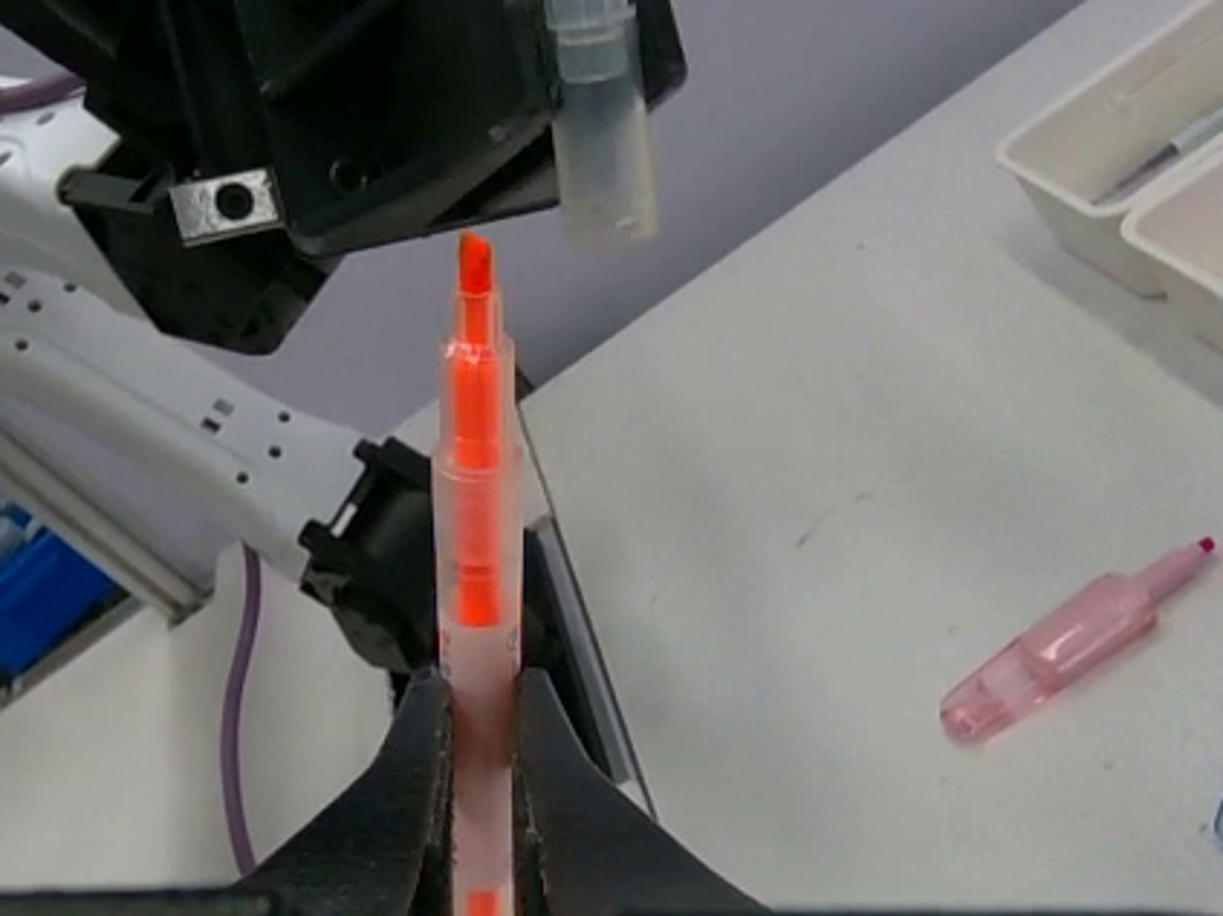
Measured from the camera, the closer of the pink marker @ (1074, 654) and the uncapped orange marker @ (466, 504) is the uncapped orange marker.
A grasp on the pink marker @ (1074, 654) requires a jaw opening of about 3 centimetres.
